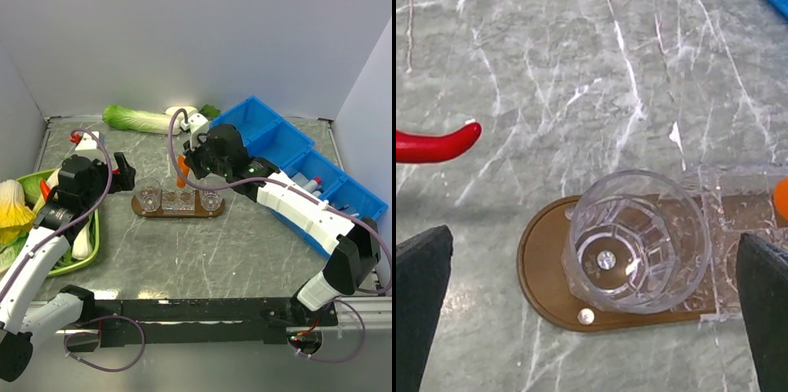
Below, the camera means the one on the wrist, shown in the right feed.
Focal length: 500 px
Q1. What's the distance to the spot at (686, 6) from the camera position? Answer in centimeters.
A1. 49.1 centimeters

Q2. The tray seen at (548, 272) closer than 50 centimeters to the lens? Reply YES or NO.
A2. YES

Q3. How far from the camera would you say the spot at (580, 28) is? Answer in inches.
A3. 18.0 inches

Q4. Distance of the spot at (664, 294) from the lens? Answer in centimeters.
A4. 30.1 centimeters

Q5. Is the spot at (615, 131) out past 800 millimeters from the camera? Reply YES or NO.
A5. NO

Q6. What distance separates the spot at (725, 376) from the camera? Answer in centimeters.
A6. 39.2 centimeters

